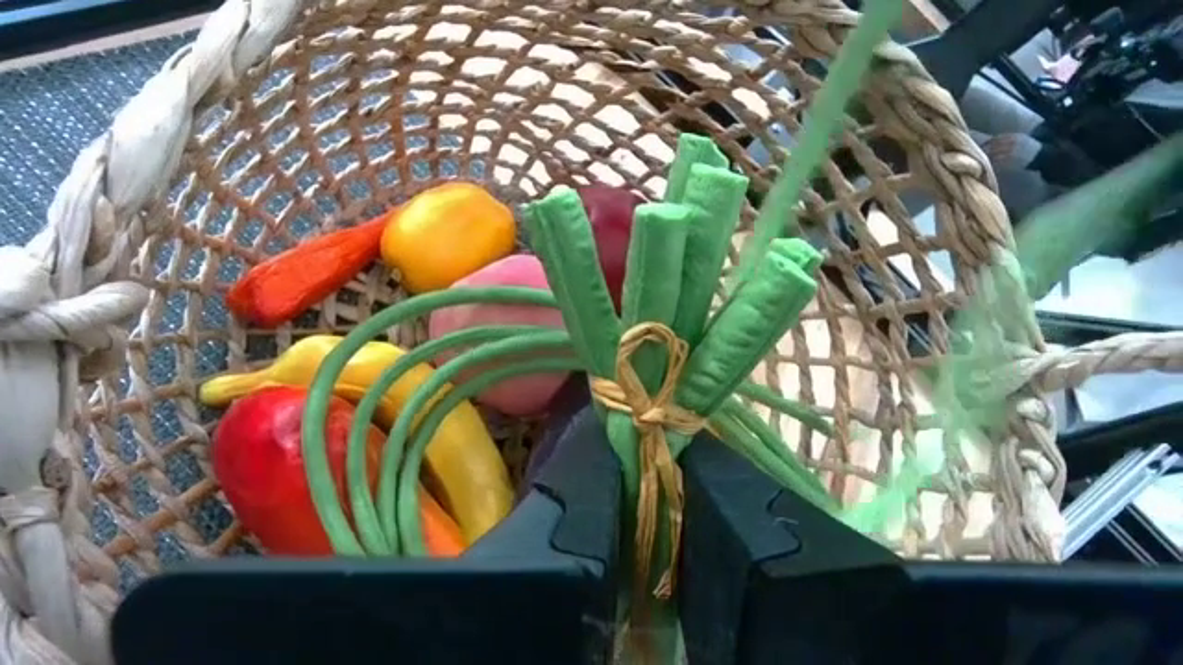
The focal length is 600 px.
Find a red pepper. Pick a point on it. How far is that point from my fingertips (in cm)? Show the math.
Where the fingertips would meet: at (651, 442), depth ≈ 11.0 cm
Red pepper: at (298, 278), depth ≈ 27.2 cm
Forward = object depth - fingertip depth = 27.2 - 11.0 = 16.2 cm
Right of the fingertips ≈ -14.6 cm
Down from the fingertips ≈ -4.6 cm
Straight-line distance = √(forward² + right² + down²) = √(16.2² + (-14.6)² + (-4.6)²) = 22.3 cm
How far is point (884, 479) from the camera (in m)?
0.256
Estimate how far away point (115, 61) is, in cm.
32.3
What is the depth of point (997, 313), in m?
0.204
